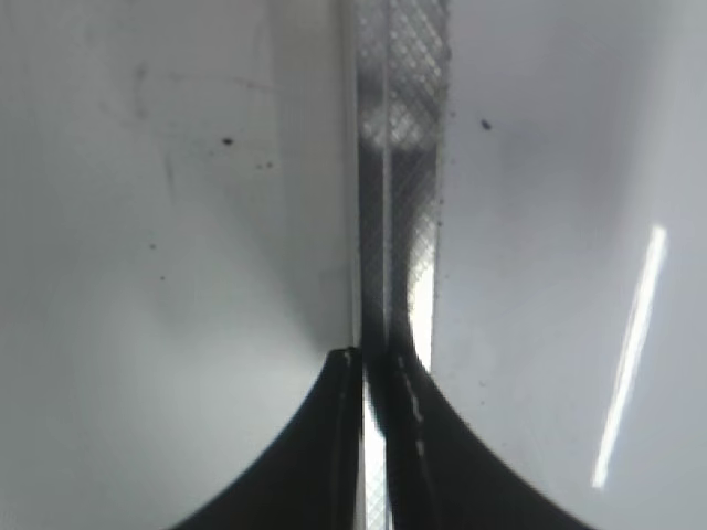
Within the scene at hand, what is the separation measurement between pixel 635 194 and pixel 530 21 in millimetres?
42

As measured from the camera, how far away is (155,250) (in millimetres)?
105

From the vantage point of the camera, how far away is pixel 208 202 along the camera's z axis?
103 millimetres

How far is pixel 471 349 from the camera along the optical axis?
12.2 centimetres

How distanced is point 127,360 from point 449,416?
0.223 feet

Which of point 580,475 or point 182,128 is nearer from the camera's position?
point 182,128

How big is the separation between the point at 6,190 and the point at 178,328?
0.132ft

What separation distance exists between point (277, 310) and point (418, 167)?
41 mm

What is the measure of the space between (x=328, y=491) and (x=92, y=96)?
7.4 cm

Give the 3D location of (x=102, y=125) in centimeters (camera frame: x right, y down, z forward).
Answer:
(-4.4, -2.1, 9.5)

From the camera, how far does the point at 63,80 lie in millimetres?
91

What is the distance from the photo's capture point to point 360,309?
0.371 ft

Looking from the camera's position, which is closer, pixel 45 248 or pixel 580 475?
pixel 45 248

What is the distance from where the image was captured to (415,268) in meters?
0.111

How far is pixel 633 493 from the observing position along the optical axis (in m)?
0.148

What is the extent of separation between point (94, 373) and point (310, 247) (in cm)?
5.3

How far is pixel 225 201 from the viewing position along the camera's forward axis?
0.103m

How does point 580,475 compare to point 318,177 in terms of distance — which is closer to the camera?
point 318,177

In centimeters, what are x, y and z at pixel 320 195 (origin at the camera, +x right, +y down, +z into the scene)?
(-0.6, -1.0, 10.5)

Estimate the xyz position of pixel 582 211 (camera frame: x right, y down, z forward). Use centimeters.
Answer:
(4.7, -0.7, 11.1)

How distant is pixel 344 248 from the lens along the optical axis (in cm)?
11.0
